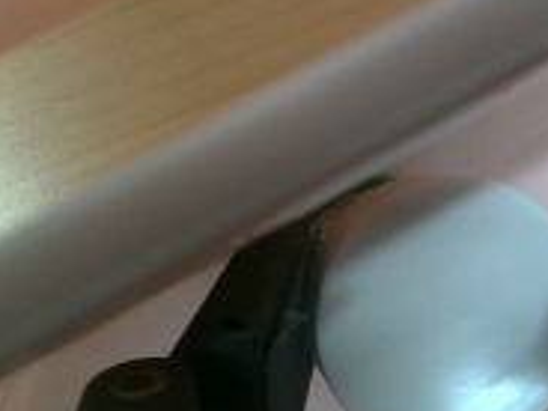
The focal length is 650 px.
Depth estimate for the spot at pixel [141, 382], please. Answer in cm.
7.0cm.

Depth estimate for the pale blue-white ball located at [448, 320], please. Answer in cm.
7.8cm.

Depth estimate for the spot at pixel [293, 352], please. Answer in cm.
7.9cm.

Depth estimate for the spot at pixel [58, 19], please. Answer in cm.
14.5cm.

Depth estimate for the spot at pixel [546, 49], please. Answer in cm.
13.9cm.

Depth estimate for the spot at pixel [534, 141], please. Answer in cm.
14.0cm.

